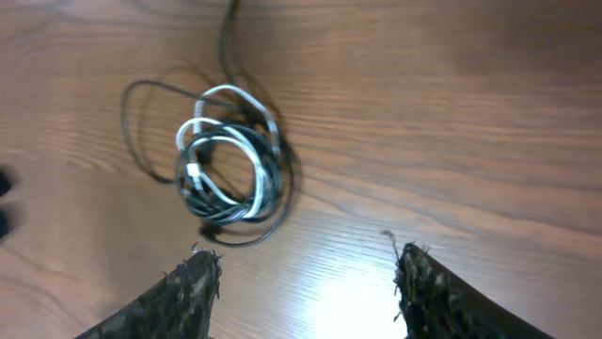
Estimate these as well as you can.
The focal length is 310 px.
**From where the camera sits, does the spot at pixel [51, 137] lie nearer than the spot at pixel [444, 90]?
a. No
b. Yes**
a. No

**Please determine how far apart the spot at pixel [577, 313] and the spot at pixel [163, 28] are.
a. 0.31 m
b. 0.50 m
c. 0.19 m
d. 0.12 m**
b. 0.50 m

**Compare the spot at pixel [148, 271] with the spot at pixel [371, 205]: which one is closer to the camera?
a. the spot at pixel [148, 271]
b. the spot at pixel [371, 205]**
b. the spot at pixel [371, 205]

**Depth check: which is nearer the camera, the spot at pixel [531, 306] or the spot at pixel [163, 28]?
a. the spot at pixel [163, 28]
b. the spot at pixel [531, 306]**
b. the spot at pixel [531, 306]

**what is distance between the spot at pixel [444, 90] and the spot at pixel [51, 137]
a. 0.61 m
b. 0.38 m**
a. 0.61 m

